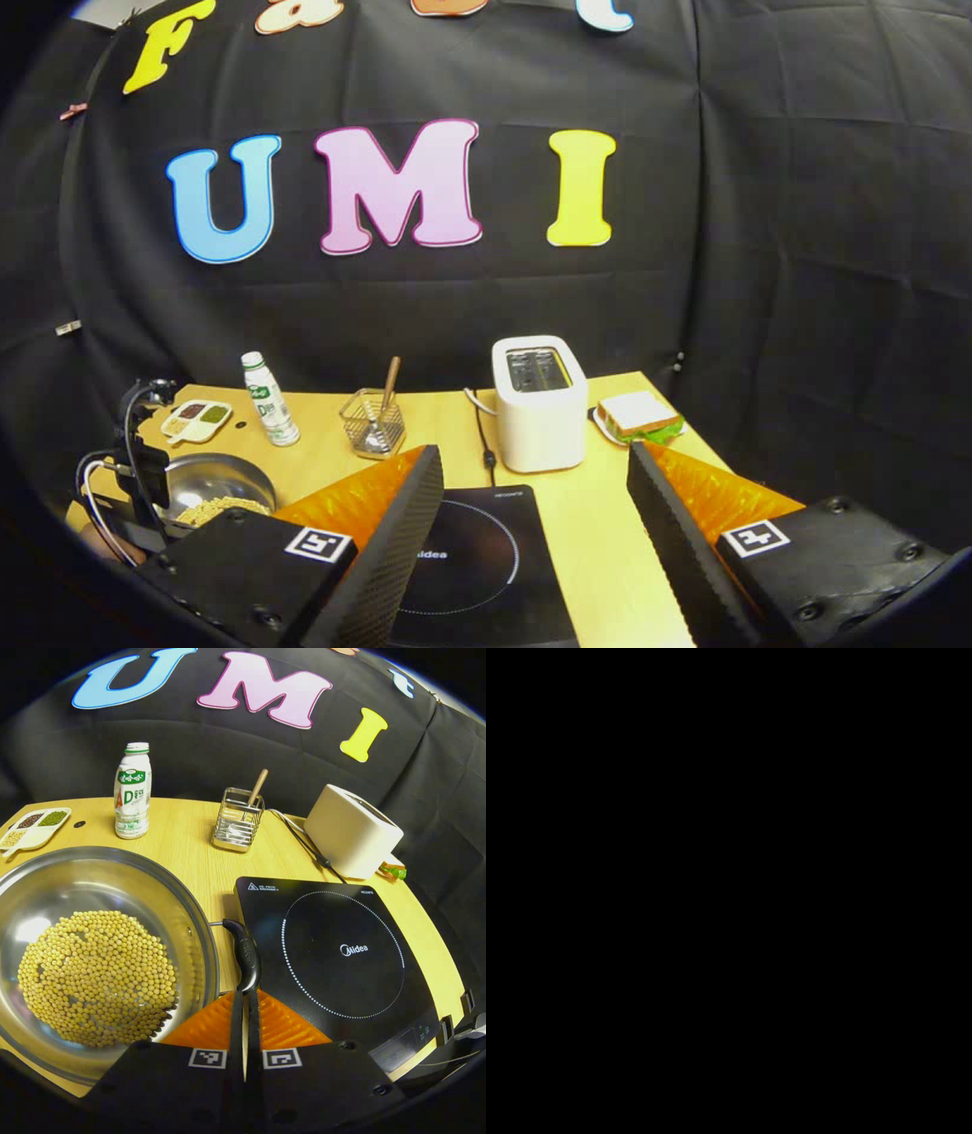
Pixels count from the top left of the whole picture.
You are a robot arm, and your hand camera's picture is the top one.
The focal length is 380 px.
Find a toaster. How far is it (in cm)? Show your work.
Pixel: (539, 401)
Opposite edges: (496, 404), (589, 404)
Size in pixels = 589 − 496 = 93 px
Real size ≈ 12.5 cm
Distance from the camera = focal length × real size ÷ size in pixels = 380 × 12.5 ÷ 93 = 51.1 cm
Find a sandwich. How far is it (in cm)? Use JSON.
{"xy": [640, 416], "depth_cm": 57.0}
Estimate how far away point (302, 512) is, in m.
0.076
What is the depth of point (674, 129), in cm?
98.9
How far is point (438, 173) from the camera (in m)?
0.845
